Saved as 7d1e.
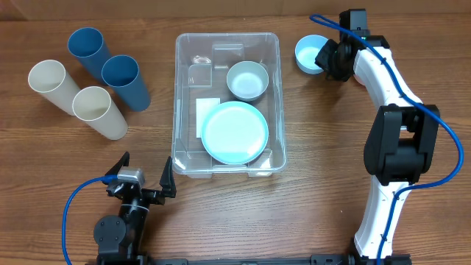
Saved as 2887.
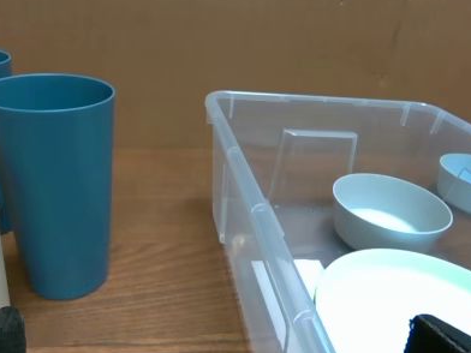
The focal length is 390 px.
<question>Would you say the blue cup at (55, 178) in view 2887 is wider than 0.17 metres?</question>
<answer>No</answer>
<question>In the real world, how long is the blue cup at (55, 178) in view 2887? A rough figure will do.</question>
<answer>In real life, the blue cup at (55, 178) in view 2887 is about 0.18 metres long.</answer>
